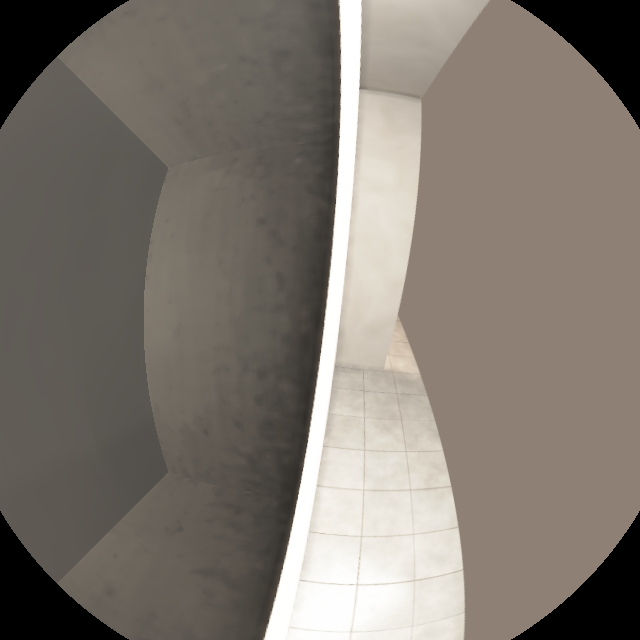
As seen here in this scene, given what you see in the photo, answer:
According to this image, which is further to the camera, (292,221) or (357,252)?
(357,252)

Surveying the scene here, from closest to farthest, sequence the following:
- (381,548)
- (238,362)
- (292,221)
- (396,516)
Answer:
1. (238,362)
2. (292,221)
3. (381,548)
4. (396,516)

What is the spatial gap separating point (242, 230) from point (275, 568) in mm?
766

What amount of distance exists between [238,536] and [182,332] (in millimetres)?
229

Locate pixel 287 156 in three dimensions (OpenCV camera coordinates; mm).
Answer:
(-34, -173, 193)

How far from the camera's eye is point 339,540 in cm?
76.3

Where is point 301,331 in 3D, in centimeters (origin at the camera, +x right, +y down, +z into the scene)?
(-3.6, 2.2, 43.1)

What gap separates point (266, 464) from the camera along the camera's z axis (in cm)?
25.3

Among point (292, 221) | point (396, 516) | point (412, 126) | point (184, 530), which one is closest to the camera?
point (184, 530)

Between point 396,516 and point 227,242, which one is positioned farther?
point 396,516

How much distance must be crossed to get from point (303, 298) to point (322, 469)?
4.057ft

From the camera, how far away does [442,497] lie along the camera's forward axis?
36.95 inches

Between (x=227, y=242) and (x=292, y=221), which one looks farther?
(x=292, y=221)

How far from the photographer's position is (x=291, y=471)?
48.7 centimetres

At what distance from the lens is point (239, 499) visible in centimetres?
15.9

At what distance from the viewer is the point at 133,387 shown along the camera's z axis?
61mm

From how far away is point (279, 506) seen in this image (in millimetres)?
357

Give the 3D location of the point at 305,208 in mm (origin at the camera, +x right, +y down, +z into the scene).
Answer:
(-23, -174, 321)

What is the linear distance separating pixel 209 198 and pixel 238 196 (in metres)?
0.033

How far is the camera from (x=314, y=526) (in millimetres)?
838

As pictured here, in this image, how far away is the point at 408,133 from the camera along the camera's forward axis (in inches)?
45.44

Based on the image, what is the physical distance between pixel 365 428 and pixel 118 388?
5.500 ft

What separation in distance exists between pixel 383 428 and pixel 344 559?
98.1 centimetres
